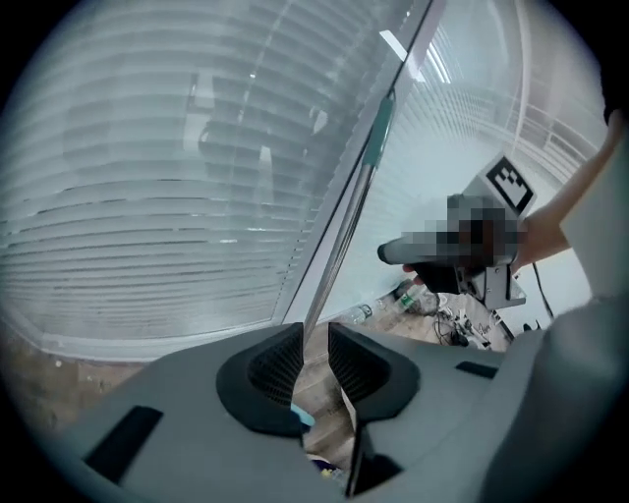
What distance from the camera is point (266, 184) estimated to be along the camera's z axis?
0.593 feet

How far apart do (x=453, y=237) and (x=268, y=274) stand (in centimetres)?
31.8

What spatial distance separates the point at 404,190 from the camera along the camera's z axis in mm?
315

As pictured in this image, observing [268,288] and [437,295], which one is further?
[437,295]

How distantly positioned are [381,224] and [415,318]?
0.997 m

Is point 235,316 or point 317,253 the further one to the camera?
point 235,316

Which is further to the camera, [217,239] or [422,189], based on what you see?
[422,189]

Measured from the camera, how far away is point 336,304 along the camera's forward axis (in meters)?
0.659

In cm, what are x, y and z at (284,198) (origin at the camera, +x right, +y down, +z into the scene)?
(-4.6, -7.6, 21.0)

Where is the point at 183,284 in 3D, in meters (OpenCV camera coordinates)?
(-0.244, 0.063, 0.216)

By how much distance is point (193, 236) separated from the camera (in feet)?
0.570

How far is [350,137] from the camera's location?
0.588 ft

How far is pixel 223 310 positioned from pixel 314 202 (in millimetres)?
346

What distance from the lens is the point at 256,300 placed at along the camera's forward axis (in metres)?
0.361

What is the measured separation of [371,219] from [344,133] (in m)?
0.207

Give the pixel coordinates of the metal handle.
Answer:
(338, 246)

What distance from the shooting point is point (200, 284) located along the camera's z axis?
0.238 meters

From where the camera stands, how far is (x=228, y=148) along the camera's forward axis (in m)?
0.128
